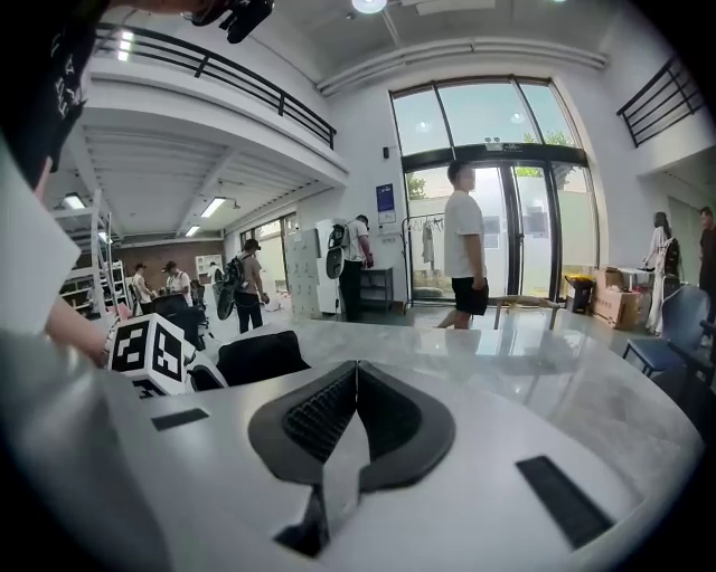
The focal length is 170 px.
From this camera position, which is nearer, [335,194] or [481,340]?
[481,340]

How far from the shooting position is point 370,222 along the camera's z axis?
2.751 metres

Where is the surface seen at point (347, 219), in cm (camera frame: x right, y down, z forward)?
(-24.1, -111.5, 293.6)

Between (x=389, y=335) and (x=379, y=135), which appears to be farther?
(x=379, y=135)

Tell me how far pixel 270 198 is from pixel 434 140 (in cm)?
360.5

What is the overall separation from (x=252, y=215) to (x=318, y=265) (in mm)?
3019

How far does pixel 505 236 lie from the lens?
2.102 metres

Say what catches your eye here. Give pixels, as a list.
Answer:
- bag [263,355]

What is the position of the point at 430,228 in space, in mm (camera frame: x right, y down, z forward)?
(1009, -772, 2307)

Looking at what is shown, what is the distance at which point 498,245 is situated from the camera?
217.5 centimetres

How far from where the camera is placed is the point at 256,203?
3613 millimetres

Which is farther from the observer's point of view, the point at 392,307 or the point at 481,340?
the point at 392,307

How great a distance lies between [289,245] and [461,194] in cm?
302.0

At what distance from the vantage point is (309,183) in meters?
3.102

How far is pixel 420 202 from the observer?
2559 millimetres

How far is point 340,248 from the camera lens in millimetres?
2025

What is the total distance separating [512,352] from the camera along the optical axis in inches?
12.10

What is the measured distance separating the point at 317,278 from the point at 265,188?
2159 millimetres
